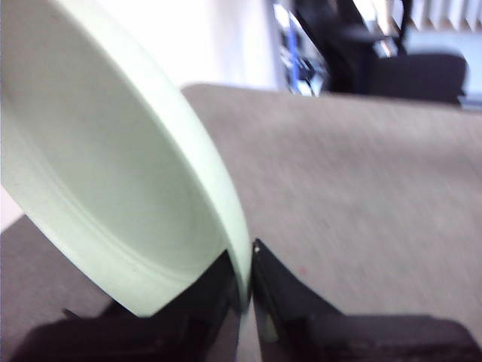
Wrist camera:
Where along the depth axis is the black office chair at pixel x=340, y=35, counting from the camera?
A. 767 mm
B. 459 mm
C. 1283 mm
C
